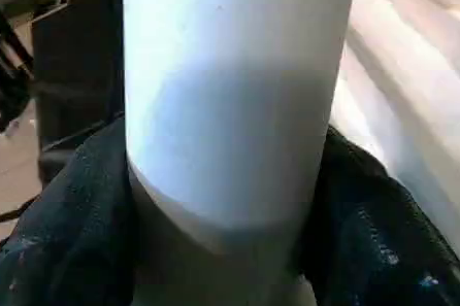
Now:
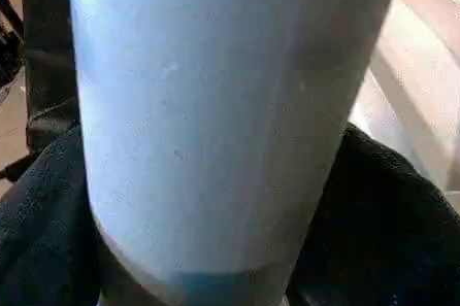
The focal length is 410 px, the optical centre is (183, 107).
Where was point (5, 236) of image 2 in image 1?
on the gripper
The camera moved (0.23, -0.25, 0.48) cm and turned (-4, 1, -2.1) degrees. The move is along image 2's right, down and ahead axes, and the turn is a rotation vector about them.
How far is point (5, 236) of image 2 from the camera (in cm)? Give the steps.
In image 1: it moves with the camera, so can't triangulate
Depth: about 6.0 cm
